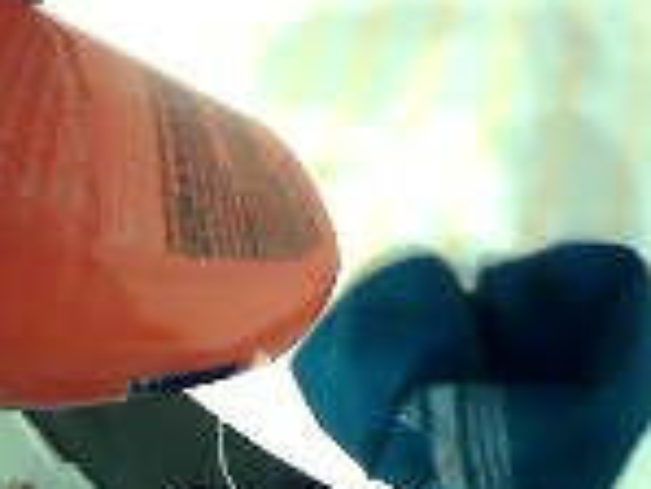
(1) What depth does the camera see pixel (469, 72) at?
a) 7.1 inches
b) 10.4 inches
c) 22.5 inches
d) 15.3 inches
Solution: b
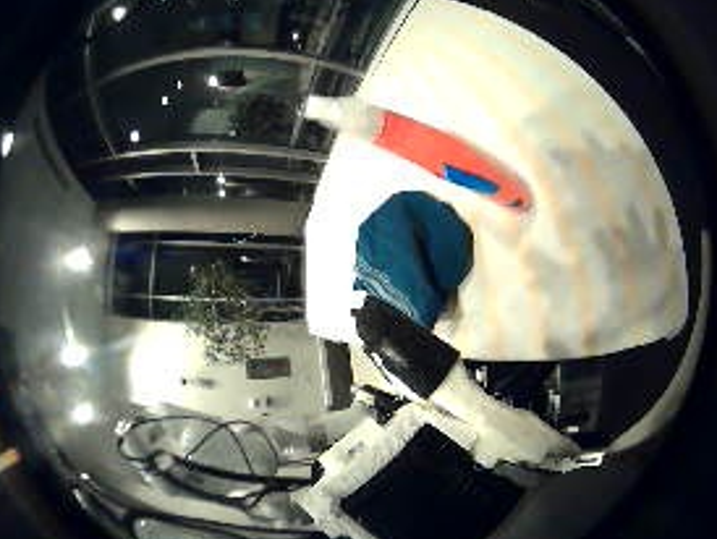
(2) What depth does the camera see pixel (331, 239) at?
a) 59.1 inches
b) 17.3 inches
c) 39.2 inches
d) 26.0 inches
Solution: c
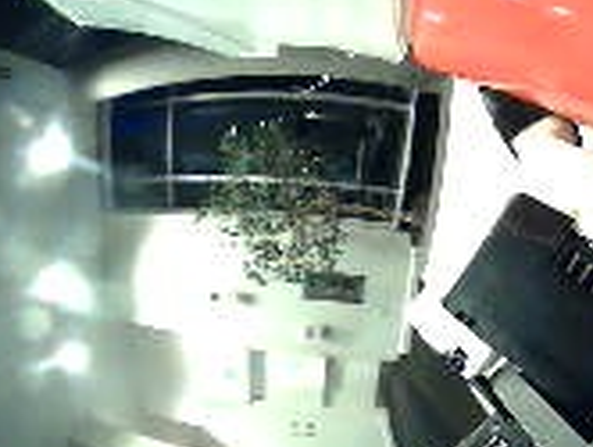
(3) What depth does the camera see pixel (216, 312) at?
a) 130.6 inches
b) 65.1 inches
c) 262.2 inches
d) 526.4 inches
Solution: a
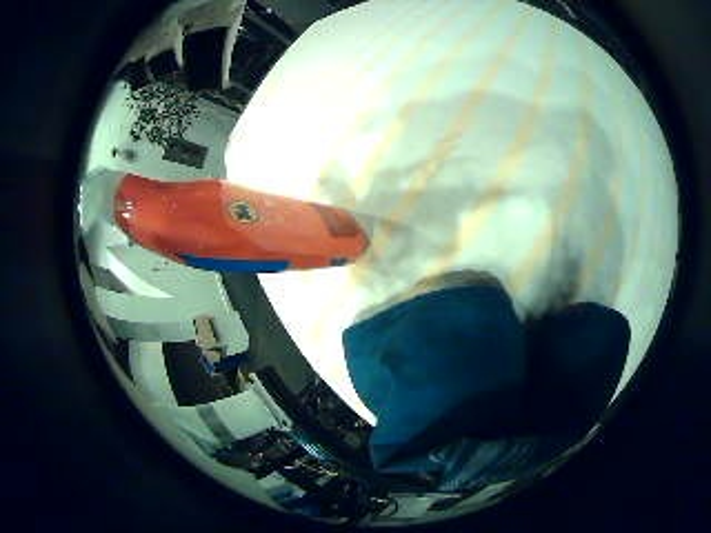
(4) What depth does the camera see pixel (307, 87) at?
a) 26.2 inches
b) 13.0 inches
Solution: b
